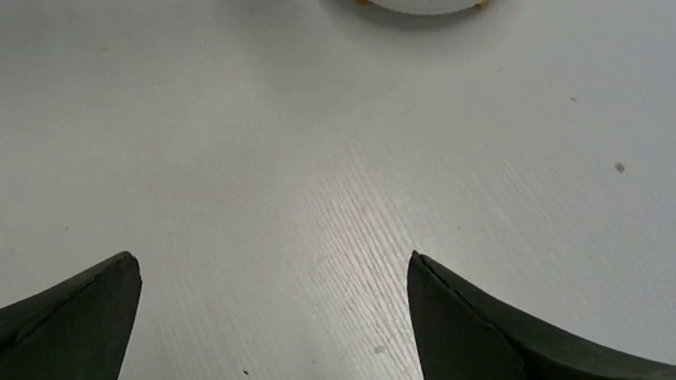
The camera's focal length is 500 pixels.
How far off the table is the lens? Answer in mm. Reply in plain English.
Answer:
The camera is at 307 mm.
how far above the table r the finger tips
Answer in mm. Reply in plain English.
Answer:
The tips are 162 mm up.
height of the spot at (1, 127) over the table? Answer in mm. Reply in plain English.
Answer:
It's 0 mm up.
